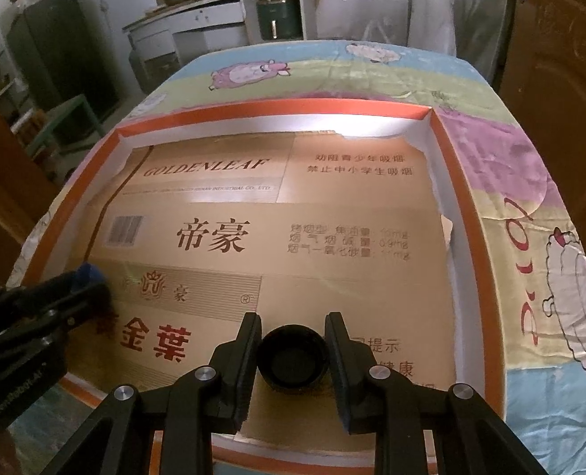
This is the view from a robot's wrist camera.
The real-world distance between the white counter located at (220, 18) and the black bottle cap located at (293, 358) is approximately 171.8 cm.
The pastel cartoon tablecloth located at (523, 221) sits 15.1 cm from the camera.
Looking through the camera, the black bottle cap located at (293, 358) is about 10.8 cm away.
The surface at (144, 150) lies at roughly 24.5 cm from the camera.
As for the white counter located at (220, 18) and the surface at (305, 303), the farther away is the white counter located at (220, 18).
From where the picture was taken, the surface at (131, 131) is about 23.1 cm away.
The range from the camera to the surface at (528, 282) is 12.5 cm.
